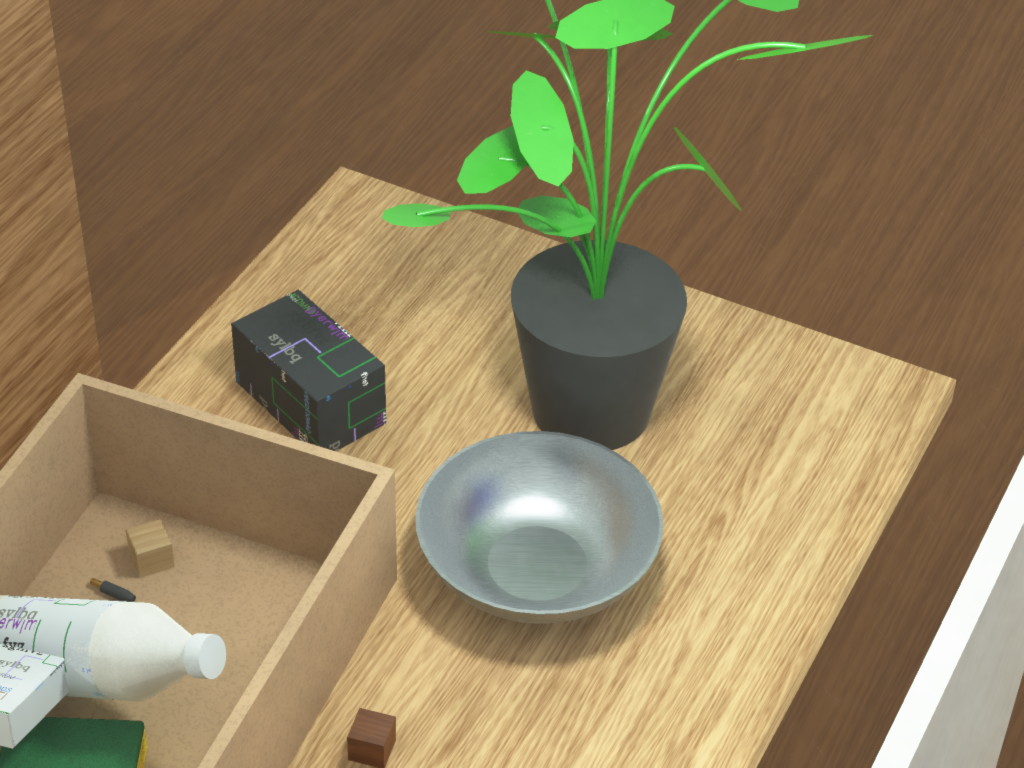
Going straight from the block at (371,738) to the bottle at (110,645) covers 0.19 m.
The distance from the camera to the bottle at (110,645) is 1.49 m.
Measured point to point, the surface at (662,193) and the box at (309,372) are 1.85 m apart.
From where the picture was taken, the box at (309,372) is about 1.75 m away.
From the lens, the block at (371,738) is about 1.54 m away.
